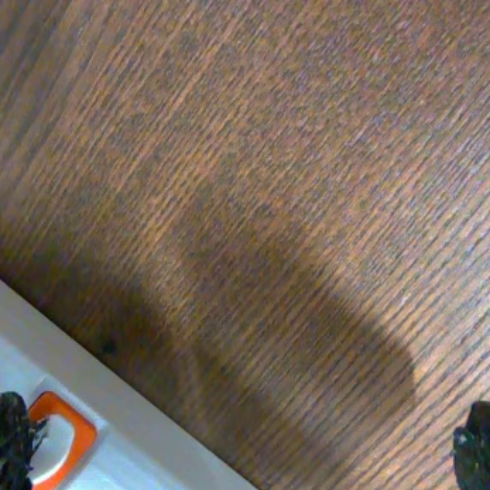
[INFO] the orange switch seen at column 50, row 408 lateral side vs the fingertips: left
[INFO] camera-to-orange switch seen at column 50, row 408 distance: 10.2 centimeters
